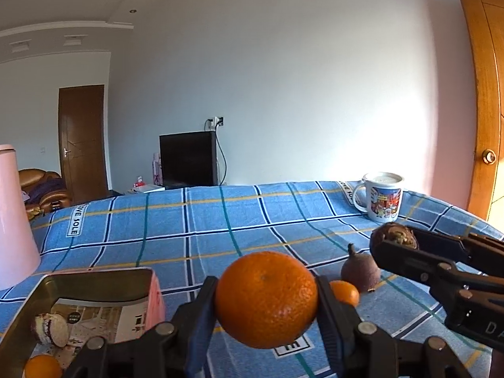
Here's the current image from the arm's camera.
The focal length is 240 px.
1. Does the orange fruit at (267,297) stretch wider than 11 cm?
Nope
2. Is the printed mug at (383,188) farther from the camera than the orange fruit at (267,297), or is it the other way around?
The printed mug
